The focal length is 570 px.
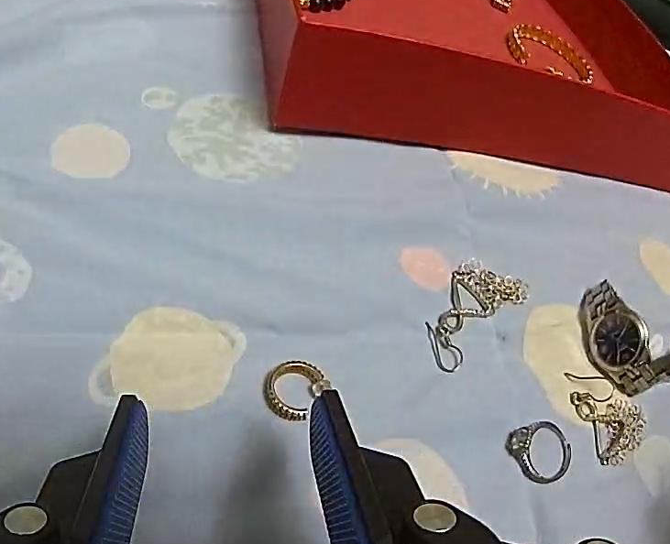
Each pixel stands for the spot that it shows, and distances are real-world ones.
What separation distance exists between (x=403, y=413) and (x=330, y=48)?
12.1 cm

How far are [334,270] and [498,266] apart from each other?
66 mm

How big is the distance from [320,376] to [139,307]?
2.23 inches

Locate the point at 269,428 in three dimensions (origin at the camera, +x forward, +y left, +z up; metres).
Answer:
(0.151, 0.017, -0.043)

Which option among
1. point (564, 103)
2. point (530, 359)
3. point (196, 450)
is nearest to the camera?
point (196, 450)

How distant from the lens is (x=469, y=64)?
0.648 feet

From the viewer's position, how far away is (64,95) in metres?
0.20

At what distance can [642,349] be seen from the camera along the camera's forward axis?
0.19 metres

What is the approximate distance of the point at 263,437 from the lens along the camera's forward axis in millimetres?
149

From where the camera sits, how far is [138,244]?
0.562 ft

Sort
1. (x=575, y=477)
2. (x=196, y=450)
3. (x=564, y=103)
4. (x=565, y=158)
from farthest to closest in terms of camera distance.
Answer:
(x=565, y=158)
(x=564, y=103)
(x=575, y=477)
(x=196, y=450)

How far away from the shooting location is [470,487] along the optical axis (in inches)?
6.21

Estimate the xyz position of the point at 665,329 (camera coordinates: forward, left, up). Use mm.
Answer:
(221, -149, -25)

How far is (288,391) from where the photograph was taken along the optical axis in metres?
0.16

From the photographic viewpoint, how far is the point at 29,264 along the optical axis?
15.6cm

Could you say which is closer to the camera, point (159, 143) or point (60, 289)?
point (60, 289)

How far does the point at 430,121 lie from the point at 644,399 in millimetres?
140

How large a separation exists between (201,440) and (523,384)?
0.11 metres

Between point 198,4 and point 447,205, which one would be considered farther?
point 198,4

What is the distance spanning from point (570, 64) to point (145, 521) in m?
0.35

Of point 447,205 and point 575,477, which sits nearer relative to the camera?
point 575,477

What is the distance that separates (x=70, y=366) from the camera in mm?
143

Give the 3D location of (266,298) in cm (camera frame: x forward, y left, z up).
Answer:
(17.4, 2.1, -0.8)
